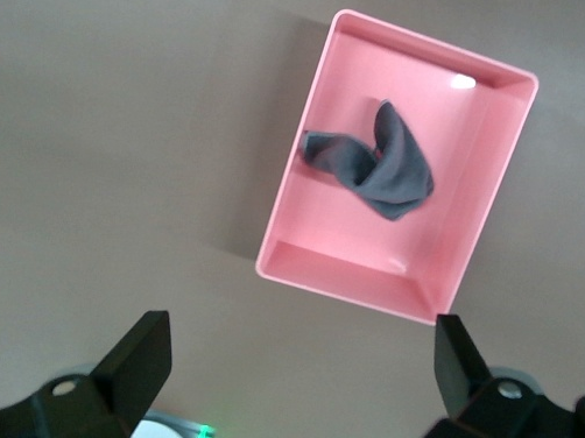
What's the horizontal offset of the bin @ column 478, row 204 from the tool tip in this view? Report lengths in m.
About 0.186 m right, I think.
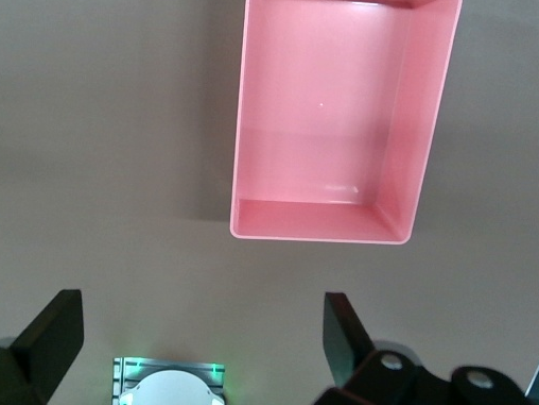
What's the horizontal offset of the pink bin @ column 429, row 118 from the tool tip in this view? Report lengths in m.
About 0.251 m right, I think.
